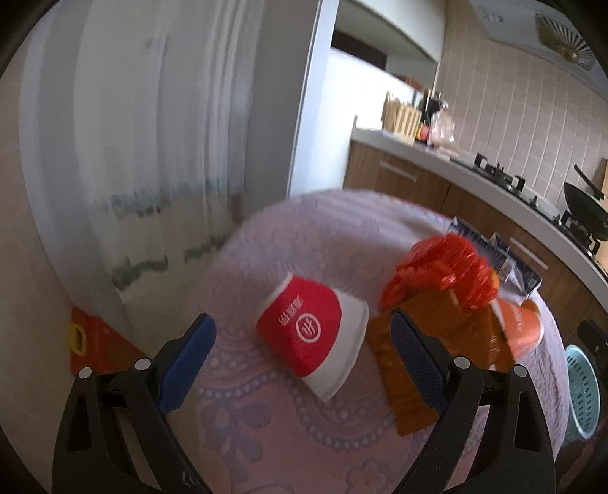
distance camera the lilac tablecloth seen at (266, 429)
Measure in centimeters.
From the lens, the lilac tablecloth seen at (266, 429) is about 11.7 cm away.

Which is more close to camera, the spot at (311, 117) or the spot at (250, 222)?
For the spot at (311, 117) versus the spot at (250, 222), closer to the camera is the spot at (250, 222).

which is deeper the spot at (301, 443) or the spot at (402, 296)
From the camera's viewpoint, the farther of the spot at (301, 443) and the spot at (402, 296) is the spot at (402, 296).

What's the range from the camera to the spot at (191, 249) in centimeters?
Looking through the camera, the spot at (191, 249) is about 102.7 cm away.

